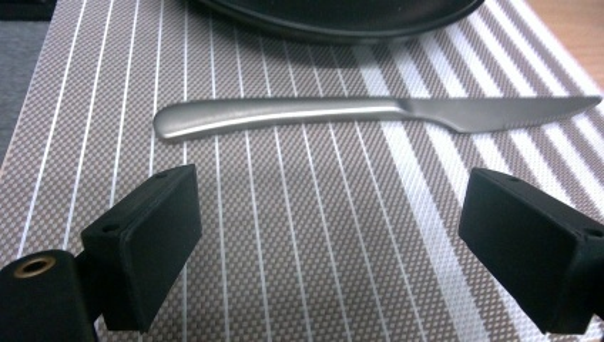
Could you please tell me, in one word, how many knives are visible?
One
What is the depth separation between the point at (469, 319) and the point at (540, 126), the farther of the two? Give it in centimeters. Digits only.
5.5
how far is it the matte silver table knife at (342, 114) to the point at (294, 183)
Give it in centimeters. Digits only.
4.3
How far back from the lens is the matte silver table knife at (342, 114)? Give it in centimeters. Digits only.
14.5
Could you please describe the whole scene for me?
A metal table knife lies across a striped, woven-looking placemat, with its blade pointing to the right. Part of a dark, rounded dish is visible at the top of the view. Two black gripper fingers reach in from the lower left and lower right.
Along the camera's viewing axis, how much farther is the round black plate at (342, 16) than the placemat at (299, 235)? Give it in centimeters. Digits only.
5.7
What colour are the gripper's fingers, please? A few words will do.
They are black.
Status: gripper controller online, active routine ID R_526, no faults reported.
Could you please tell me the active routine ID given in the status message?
The active routine ID is R_526.
